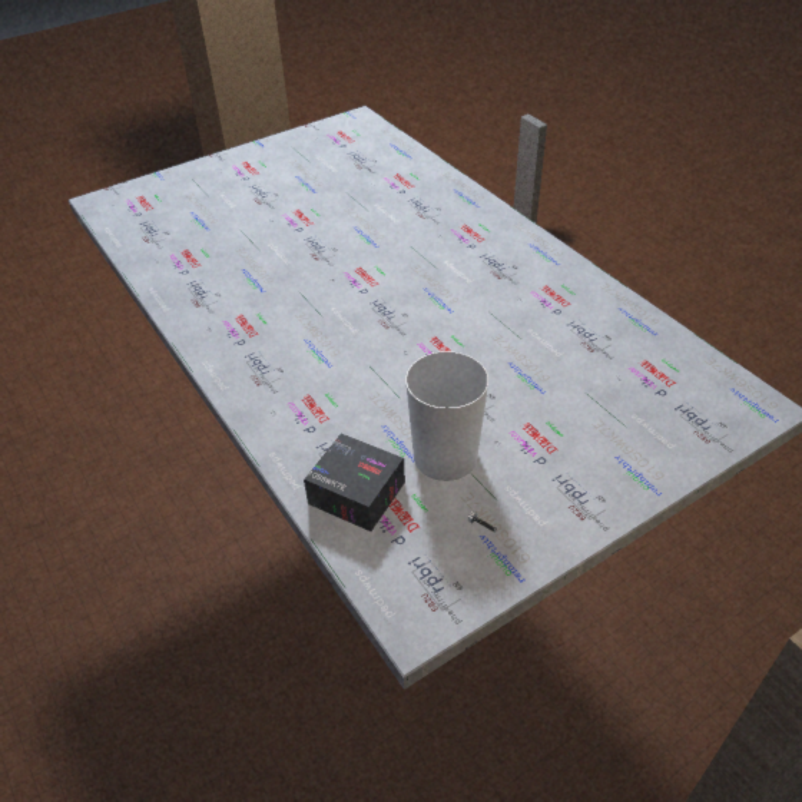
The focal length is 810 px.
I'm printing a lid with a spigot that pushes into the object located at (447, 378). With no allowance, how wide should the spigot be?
9.6 centimeters

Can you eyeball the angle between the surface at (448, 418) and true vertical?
3 degrees

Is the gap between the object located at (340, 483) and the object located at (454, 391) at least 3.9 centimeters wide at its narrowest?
No

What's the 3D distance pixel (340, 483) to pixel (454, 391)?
19.1 centimeters

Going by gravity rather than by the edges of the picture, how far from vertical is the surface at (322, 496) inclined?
1 degree

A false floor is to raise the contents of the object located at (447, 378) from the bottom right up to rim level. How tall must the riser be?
13.4 centimeters

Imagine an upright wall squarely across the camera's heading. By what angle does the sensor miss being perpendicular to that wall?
45 degrees

